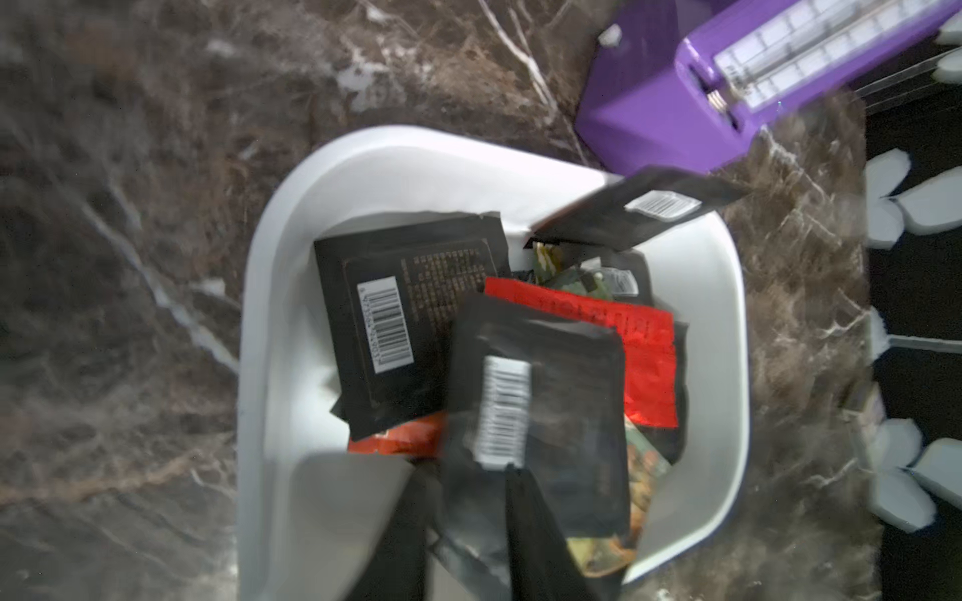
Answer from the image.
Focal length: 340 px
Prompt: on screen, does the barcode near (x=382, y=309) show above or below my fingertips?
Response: Above

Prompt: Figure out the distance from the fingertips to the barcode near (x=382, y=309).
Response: Roughly 0.072 m

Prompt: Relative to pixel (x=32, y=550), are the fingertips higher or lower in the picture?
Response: Higher

